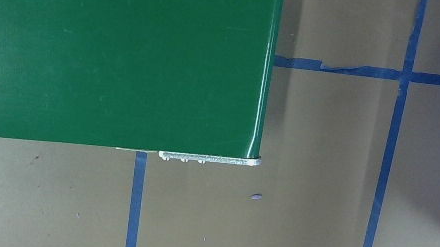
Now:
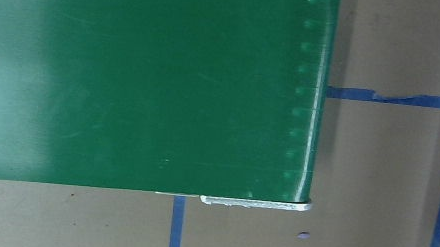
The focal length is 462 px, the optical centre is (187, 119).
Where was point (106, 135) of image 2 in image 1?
[71, 91]
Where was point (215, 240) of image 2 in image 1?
[175, 201]
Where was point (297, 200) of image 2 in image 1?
[248, 155]
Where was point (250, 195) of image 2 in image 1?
[205, 150]
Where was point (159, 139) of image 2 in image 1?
[121, 96]
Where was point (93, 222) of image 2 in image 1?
[58, 184]
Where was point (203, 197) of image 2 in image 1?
[161, 152]
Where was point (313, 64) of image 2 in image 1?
[264, 29]
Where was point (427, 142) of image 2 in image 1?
[369, 110]
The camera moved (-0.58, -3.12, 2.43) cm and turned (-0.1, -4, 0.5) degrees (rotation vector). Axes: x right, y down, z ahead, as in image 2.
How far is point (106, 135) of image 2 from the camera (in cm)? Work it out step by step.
Match in image 1: (71, 91)
Lens distortion: small
With the camera's turn undone = (71, 91) rotated by (0.1, 4, -0.5) degrees = (105, 91)
Shift in y = 91 - 135 = -44 px
Pixels from centre = 91 - 119 = -28 px
Depth = (focal length × move down - pixels from centre × move ahead) / shift = (462 × (-3.12) - (-28) × 2.43) / (-44) = (-1441.44 - (-68.04)) / (-44) = -1373.4 / (-44) = 31.2 cm
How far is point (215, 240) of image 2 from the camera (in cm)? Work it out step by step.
Match in image 1: (175, 201)
Lens distortion: small
With the camera's turn undone = (175, 201) rotated by (0.1, 4, -0.5) degrees = (208, 200)
Shift in y = 200 - 240 = -40 px
Pixels from centre = 200 - 119 = 81 px
Depth = (focal length × move down - pixels from centre × move ahead) / shift = (462 × (-3.12) - 81 × 2.43) / (-40) = (-1441.44 - 196.83) / (-40) = -1638.27 / (-40) = 41.0 cm
